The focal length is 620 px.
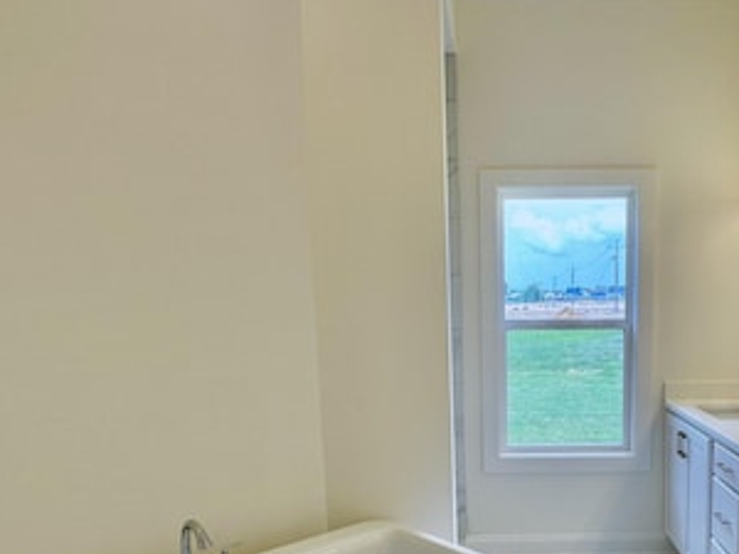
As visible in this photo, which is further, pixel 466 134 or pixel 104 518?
pixel 466 134

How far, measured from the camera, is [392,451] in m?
2.28

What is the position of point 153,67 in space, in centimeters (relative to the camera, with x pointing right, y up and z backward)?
(-59, 58, -217)

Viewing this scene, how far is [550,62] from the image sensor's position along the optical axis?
3313 millimetres

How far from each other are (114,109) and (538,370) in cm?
225

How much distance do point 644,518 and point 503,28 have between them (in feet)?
8.94

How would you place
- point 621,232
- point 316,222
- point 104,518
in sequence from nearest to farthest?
1. point 104,518
2. point 316,222
3. point 621,232

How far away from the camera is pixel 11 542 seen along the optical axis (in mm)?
1873

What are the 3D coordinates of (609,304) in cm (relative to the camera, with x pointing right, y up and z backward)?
(133, -15, -323)

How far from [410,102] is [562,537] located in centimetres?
239

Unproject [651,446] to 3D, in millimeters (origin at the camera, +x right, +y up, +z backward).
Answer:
(1558, -930, -3068)

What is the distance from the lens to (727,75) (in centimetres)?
312

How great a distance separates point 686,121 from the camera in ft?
10.3

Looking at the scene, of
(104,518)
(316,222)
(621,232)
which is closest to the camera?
(104,518)

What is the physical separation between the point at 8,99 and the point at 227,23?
0.68 metres

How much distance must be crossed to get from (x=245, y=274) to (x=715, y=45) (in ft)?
8.69

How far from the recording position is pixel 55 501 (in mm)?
1927

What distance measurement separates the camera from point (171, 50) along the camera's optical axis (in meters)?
2.20

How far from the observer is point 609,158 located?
322cm

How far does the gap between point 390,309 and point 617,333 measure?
1571 millimetres

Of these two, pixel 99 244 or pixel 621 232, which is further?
pixel 621 232

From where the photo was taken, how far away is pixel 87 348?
199cm

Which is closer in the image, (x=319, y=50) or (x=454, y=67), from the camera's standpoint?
(x=319, y=50)
